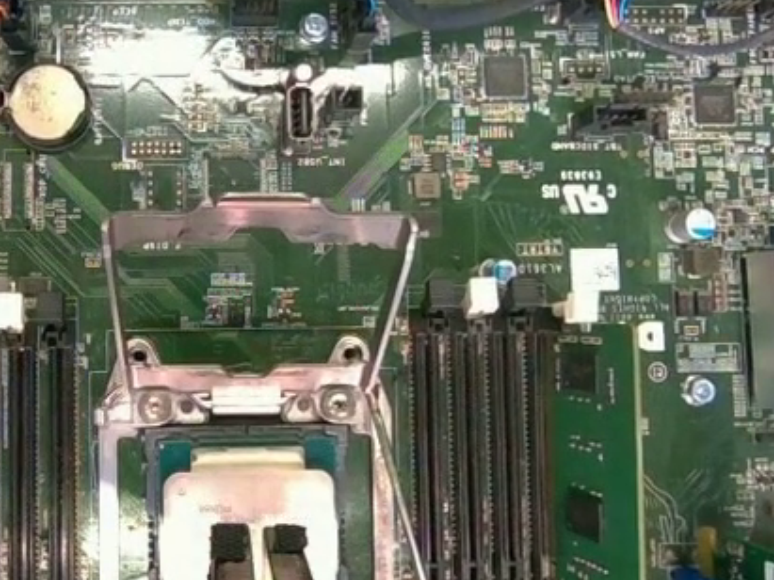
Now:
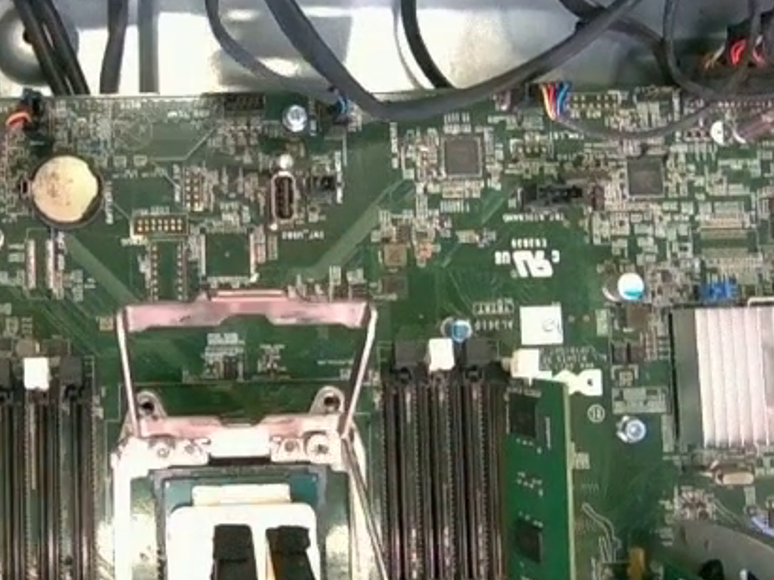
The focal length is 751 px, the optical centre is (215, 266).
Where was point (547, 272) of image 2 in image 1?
[601, 208]
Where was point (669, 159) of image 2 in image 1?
[743, 82]
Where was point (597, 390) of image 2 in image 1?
[659, 345]
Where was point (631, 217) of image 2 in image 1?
[699, 148]
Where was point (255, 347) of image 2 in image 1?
[265, 290]
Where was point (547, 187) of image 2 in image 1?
[605, 108]
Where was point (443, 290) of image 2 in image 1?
[482, 227]
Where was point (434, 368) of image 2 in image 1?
[475, 311]
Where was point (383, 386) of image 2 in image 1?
[412, 337]
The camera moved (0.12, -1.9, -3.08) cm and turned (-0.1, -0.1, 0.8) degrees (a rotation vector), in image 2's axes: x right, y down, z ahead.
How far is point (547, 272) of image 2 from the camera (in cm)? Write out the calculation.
In image 1: (601, 208)
Lens distortion: small
Without the rotation = (601, 208) rotated by (0.1, 0.1, -0.8) degrees = (602, 201)
Shift in y = 201 - 272 = -71 px
Pixels from centre = 201 - 266 = -65 px
Depth = (focal length * move down - pixels from centre * move ahead) / shift = (751 * (-1.9) - (-65) * (-3.08)) / (-71) = (-1426.9 - 200.2) / (-71) = -1627.1 / (-71) = 22.9 cm
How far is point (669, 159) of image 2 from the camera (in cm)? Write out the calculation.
In image 1: (743, 82)
Lens distortion: too large to triangulate
Estimated depth ≈ 23.4 cm
